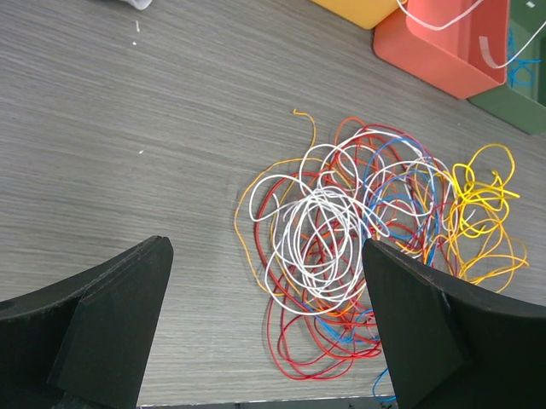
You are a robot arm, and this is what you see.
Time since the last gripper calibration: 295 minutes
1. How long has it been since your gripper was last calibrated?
295 minutes
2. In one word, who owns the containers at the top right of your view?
Unknown
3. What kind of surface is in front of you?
It is a flat grey surface with a wood-grain pattern.
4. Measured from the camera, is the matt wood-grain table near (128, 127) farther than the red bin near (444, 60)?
nope
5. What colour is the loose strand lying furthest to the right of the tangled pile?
That strand is yellow.
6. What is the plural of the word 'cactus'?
Cacti or cactuses
